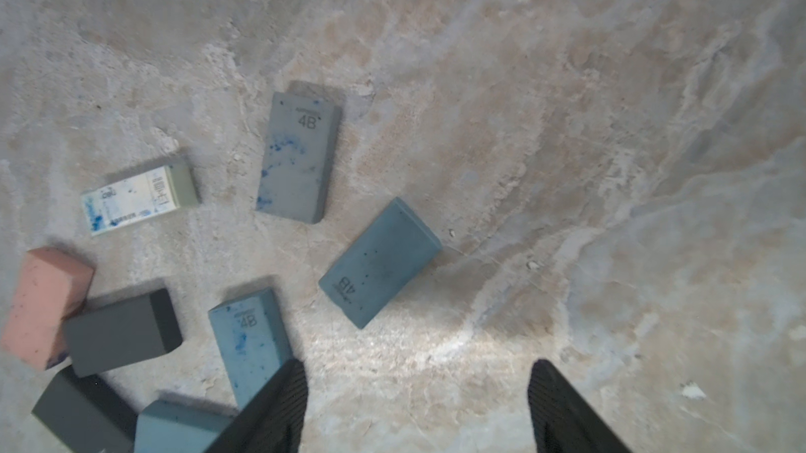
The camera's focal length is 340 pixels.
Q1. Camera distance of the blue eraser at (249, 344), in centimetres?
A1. 13.7 centimetres

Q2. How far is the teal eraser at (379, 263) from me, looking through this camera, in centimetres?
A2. 13.0 centimetres

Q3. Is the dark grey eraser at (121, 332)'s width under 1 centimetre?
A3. no

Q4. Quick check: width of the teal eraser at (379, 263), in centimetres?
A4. 2.5 centimetres

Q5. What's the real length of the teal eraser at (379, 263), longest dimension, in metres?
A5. 0.045 metres

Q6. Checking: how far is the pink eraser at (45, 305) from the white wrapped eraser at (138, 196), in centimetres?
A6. 6.7 centimetres

